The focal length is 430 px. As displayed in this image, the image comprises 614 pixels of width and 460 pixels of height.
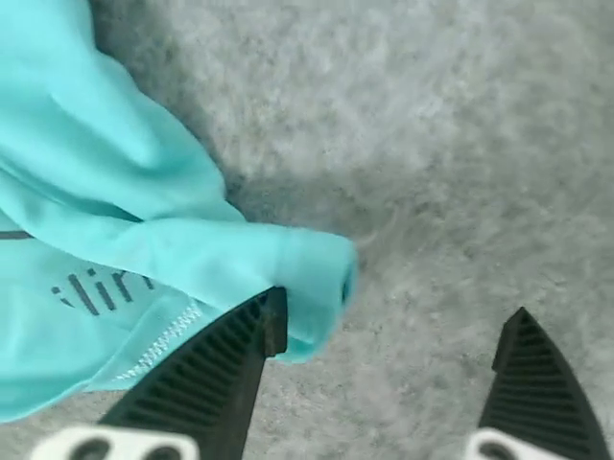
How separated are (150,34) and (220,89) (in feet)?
0.09

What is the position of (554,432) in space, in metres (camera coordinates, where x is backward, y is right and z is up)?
(-0.076, 0.042, -0.035)

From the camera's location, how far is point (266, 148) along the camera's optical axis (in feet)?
0.50

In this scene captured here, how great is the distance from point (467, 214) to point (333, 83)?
69 mm

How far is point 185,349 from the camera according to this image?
9.9cm

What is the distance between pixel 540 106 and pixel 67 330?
0.19 metres

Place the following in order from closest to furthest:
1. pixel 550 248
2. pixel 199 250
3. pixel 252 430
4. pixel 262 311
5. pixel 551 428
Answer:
pixel 551 428 → pixel 262 311 → pixel 199 250 → pixel 550 248 → pixel 252 430

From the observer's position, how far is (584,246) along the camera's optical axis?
0.17 meters

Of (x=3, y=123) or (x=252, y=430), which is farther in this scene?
(x=252, y=430)

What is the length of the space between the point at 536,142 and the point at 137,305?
0.516 feet

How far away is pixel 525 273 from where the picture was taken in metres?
0.17

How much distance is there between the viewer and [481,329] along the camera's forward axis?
0.18m

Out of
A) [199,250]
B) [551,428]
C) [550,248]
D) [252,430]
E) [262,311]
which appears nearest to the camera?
[551,428]

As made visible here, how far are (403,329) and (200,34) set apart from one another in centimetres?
13.4

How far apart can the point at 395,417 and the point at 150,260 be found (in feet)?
0.42

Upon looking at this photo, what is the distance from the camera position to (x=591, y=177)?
160 mm

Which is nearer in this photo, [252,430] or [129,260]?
[129,260]

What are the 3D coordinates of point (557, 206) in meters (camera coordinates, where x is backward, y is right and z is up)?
(-0.163, 0.091, 0.009)

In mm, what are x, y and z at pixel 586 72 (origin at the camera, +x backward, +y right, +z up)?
(-147, 92, 54)

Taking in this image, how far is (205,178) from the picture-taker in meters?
0.15

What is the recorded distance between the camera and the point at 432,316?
178mm

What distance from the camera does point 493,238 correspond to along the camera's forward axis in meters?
0.17

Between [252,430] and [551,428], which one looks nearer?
[551,428]
